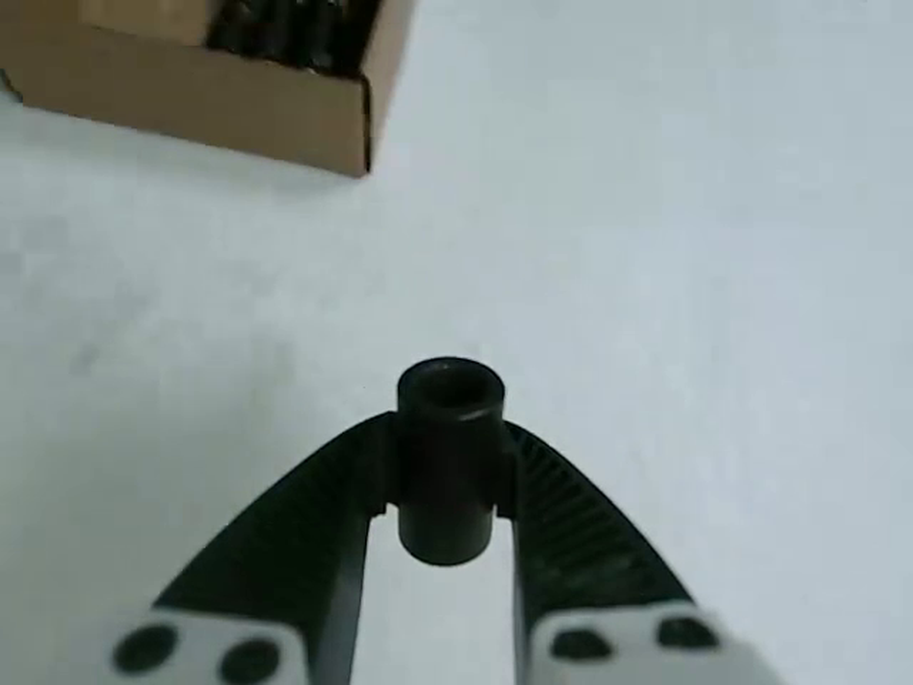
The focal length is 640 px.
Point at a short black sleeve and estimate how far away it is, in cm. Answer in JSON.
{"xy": [448, 457], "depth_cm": 11.9}
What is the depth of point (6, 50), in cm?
23.8
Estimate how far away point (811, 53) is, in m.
0.366
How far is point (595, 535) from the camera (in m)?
0.097
